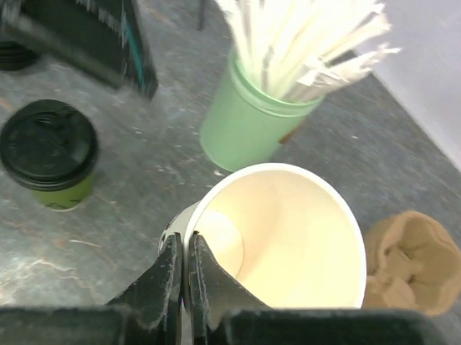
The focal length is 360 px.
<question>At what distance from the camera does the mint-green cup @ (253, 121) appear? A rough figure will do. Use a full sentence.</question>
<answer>From where the picture was taken, the mint-green cup @ (253, 121) is about 38 centimetres away.</answer>
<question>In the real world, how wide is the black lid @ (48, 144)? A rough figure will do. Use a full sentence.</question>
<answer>The physical width of the black lid @ (48, 144) comes out to 8 centimetres.</answer>
